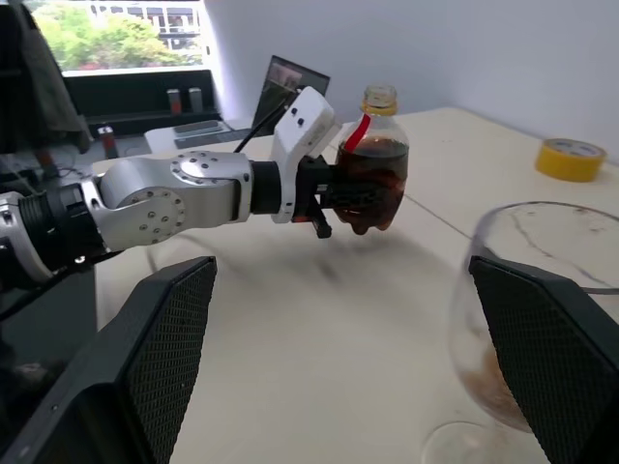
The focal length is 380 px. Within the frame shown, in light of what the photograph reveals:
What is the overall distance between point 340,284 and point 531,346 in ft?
1.01

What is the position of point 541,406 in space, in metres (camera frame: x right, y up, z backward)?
(0.046, -0.034, -0.074)

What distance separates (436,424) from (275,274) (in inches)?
7.89

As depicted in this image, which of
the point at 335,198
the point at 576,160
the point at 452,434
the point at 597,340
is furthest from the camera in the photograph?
the point at 576,160

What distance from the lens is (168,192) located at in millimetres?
292

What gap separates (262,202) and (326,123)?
3.59 inches

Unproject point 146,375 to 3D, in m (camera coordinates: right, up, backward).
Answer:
(-0.026, -0.023, -0.062)

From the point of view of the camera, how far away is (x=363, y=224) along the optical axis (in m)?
0.39

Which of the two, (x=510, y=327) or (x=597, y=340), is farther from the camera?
(x=510, y=327)

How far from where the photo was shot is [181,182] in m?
0.30

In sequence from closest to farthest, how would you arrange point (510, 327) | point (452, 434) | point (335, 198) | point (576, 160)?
point (510, 327), point (452, 434), point (335, 198), point (576, 160)

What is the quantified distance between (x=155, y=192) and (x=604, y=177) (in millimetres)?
680

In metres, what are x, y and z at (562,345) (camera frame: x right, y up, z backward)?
(0.046, -0.020, -0.068)

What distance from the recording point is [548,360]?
7.2cm

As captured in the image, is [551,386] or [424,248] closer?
[551,386]

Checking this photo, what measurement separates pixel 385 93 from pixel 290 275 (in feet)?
0.65

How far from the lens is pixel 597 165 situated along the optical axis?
57.3cm

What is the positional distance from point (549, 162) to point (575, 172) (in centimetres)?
3.9

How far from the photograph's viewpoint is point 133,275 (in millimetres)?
385

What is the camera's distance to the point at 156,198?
0.947ft

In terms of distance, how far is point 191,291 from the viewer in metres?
0.08

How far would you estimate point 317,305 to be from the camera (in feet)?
1.18
